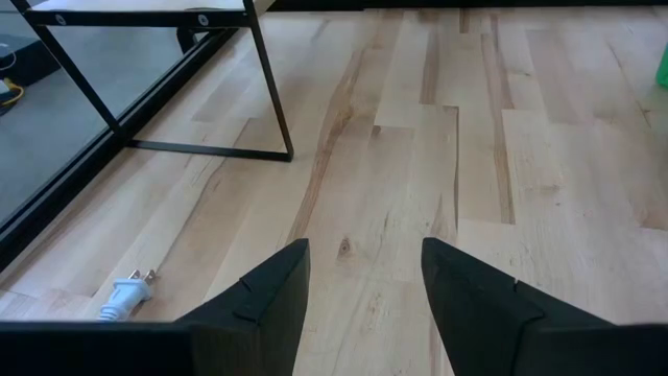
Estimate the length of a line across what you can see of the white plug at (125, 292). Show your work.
True size: about 2.5 cm
Edge pixels: (114, 280), (137, 305)
Apparent size = sqrt((137 - 114)^2 + (305 - 280)^2) = 34 px
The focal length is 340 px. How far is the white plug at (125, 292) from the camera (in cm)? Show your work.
Depth = focal length * true size / apparent size = 340 * 2.5 / 34 = 25.0 cm
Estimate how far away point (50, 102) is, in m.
1.933
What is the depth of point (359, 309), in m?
0.229
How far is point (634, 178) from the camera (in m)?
0.281
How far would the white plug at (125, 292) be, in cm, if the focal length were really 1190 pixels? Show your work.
Depth = focal length * true size / apparent size = 1190 * 2.5 / 34 = 87.5 cm
